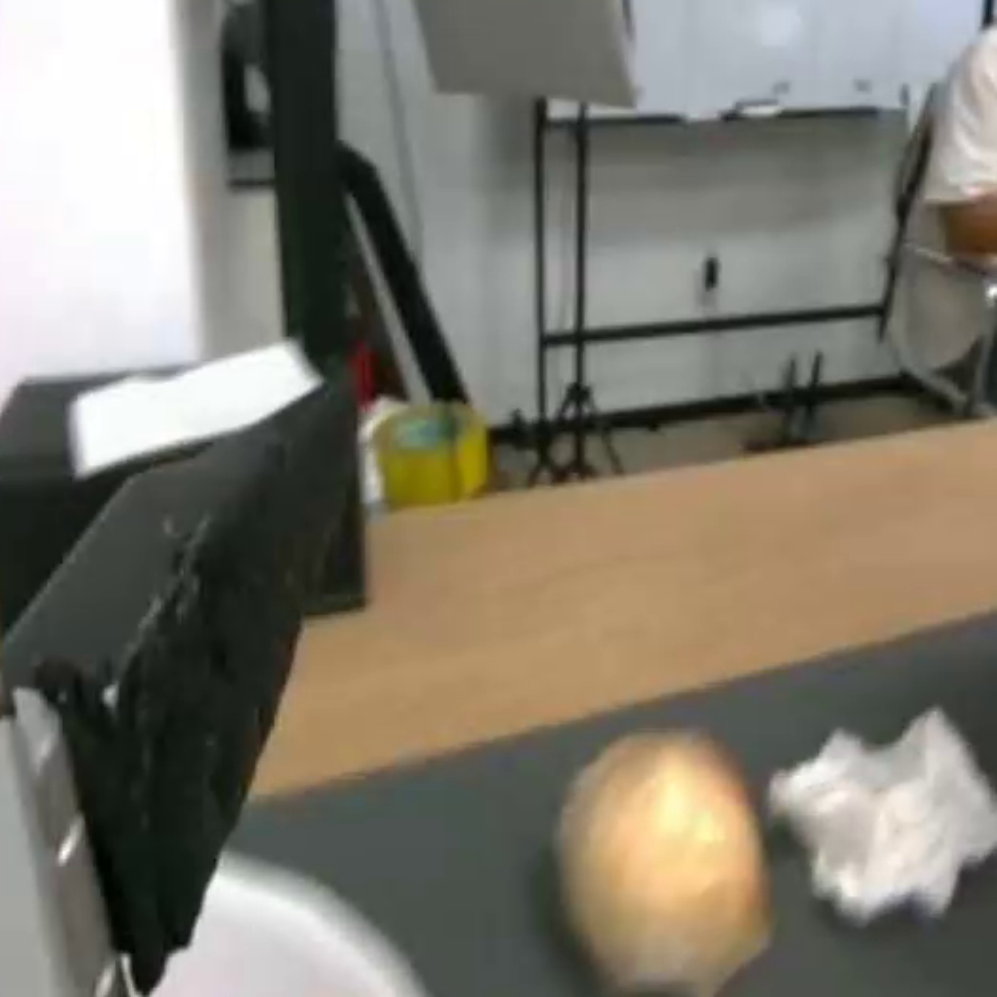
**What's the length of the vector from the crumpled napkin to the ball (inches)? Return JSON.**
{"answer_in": 4.4}

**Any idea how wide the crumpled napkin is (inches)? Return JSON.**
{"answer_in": 3.4}

